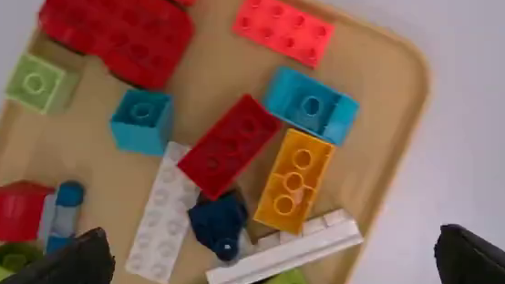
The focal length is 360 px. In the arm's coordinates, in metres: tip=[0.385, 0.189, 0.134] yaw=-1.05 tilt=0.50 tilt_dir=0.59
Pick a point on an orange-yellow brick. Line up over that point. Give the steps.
Orange-yellow brick: pixel (295, 179)
Where the gripper would land: (282, 179)
Offset right in the picture ≈ 0.008 m
Offset up in the picture ≈ 0.000 m
Picture right, in the arm's axes = (cos(yaw), sin(yaw)) = (cos(-1.05), sin(-1.05)) = (0.498, -0.867)
Picture up, in the arm's axes = (-sin(yaw), cos(yaw)) = (0.867, 0.498)
Move = offset right × picture right + offset up × picture up = 0.008 × (0.498, -0.867) + 0.000 × (0.867, 0.498) = (0.004, -0.007) m
Target = tip + move = (0.385, 0.189) + (0.004, -0.007) = (0.389, 0.182) m
Length of the move = √(0.004² + (-0.007)²) = 0.008 m
Lined up already (within 0.02 m)? 0.008 < 0.02, so yes
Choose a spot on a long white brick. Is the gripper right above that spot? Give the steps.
Long white brick: pixel (162, 217)
Where the gripper would land: (282, 179)
Offset right in the picture ≈ -0.084 m
Offset up in the picture ≈ -0.028 m
Picture right, in the arm's axes = (cos(yaw), sin(yaw)) = (cos(-1.05), sin(-1.05)) = (0.498, -0.867)
Picture up, in the arm's axes = (-sin(yaw), cos(yaw)) = (0.867, 0.498)
Move = offset right × picture right + offset up × picture up = -0.084 × (0.498, -0.867) + (-0.028) × (0.867, 0.498) = (-0.066, 0.059) m
Target = tip + move = (0.385, 0.189) + (-0.066, 0.059) = (0.319, 0.248) m
Length of the move = √((-0.066)² + 0.059²) = 0.089 m
Lined up (within 0.02 m)? 0.089 ≥ 0.02, so no
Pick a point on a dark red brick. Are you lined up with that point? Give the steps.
Dark red brick: pixel (229, 147)
Where the gripper would land: (282, 179)
Offset right in the picture ≈ -0.034 m
Offset up in the picture ≈ 0.022 m
Picture right, in the arm's axes = (cos(yaw), sin(yaw)) = (cos(-1.05), sin(-1.05)) = (0.498, -0.867)
Picture up, in the arm's axes = (-sin(yaw), cos(yaw)) = (0.867, 0.498)
Move = offset right × picture right + offset up × picture up = -0.034 × (0.498, -0.867) + 0.022 × (0.867, 0.498) = (0.002, 0.040) m
Target = tip + move = (0.385, 0.189) + (0.002, 0.040) = (0.387, 0.229) m
Length of the move = √(0.002² + 0.040²) = 0.040 m
Lined up (within 0.02 m)? 0.040 ≥ 0.02, so no
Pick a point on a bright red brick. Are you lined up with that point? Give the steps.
Bright red brick: pixel (284, 26)
Where the gripper would land: (282, 179)
Offset right in the picture ≈ 0.002 m
Offset up in the picture ≈ 0.104 m
Picture right, in the arm's axes = (cos(yaw), sin(yaw)) = (cos(-1.05), sin(-1.05)) = (0.498, -0.867)
Picture up, in the arm's axes = (-sin(yaw), cos(yaw)) = (0.867, 0.498)
Move = offset right × picture right + offset up × picture up = 0.002 × (0.498, -0.867) + 0.104 × (0.867, 0.498) = (0.091, 0.050) m
Target = tip + move = (0.385, 0.189) + (0.091, 0.050) = (0.476, 0.239) m
Length of the move = √(0.091² + 0.050²) = 0.104 m
Lined up (within 0.02 m)? 0.104 ≥ 0.02, so no
